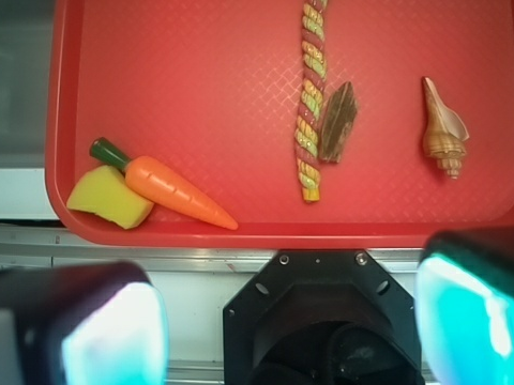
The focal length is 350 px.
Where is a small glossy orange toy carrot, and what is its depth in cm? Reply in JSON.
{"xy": [177, 190], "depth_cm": 26.9}
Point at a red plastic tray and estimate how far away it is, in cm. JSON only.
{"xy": [183, 27], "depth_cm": 29.6}
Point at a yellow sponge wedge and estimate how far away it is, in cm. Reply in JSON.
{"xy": [107, 199], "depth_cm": 26.1}
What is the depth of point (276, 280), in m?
0.276
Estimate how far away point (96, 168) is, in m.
0.285
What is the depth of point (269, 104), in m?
0.294
